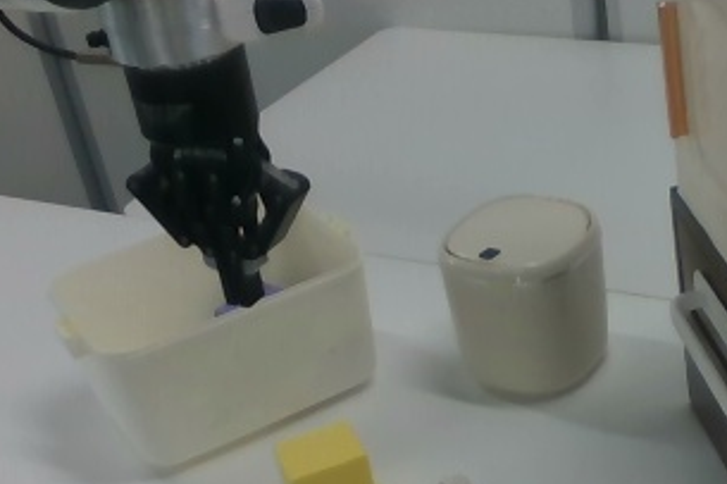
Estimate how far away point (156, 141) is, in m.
0.894
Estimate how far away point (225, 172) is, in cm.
91.9
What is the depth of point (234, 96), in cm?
89.0
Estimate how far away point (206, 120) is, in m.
0.882
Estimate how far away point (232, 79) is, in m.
0.885
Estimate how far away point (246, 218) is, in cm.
94.8
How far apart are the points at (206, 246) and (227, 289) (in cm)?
3.3
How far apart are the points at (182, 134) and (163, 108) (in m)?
0.019
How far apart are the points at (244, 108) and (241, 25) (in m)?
0.055
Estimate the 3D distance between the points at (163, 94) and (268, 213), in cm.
9.9
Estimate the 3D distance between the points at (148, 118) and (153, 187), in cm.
7.6
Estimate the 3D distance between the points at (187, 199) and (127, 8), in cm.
13.9
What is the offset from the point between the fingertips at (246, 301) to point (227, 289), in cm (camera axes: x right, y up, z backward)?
-1.0, 0.7, 1.4
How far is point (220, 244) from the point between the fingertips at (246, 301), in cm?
4.7
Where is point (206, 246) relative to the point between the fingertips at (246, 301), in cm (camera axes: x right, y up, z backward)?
-2.1, 3.5, 2.9
